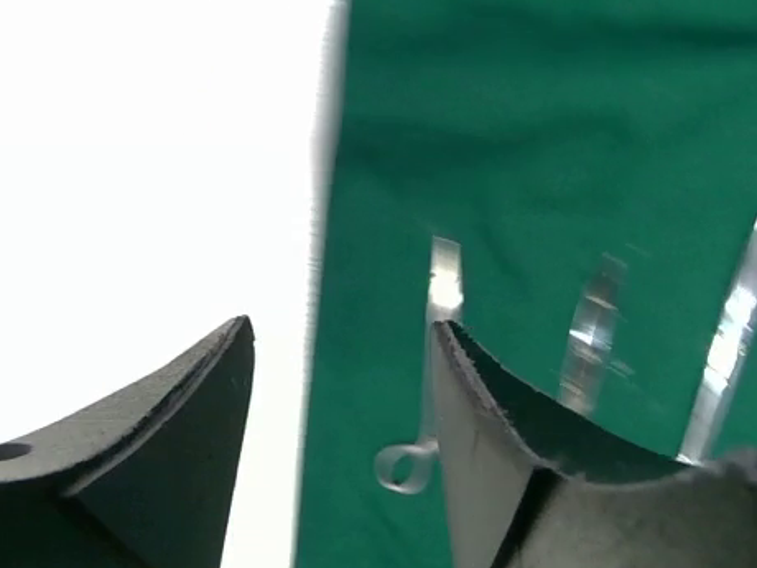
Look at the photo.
Is the dark green cloth at (583,81) to the gripper's left or to its right? Reply in plain English.
Right, judging by the image.
side-to-side offset of the thin silver instrument at (743,308) from fingertips
No need to be exact. Reply in plain English.
7in to the right.
Along the line the hand is pointing, how far ahead of the fingertips does the scissors at (446,275) lie? No need to be exact. Reply in plain English.
Approx. 4in.
Given the gripper's current pointing direction, how far ahead of the fingertips is the thin silver instrument at (743,308)? No need to be exact. Reply in plain English.
That'd be 4in.
How far forward until the jaws are level with the dark green cloth at (583,81)? No need to be exact. Reply in plain English.
5in in the pointing direction.
The scissors at (446,275) sits on which side of the fingers, left or right? Reply in plain English.
Right, as far as I can tell.
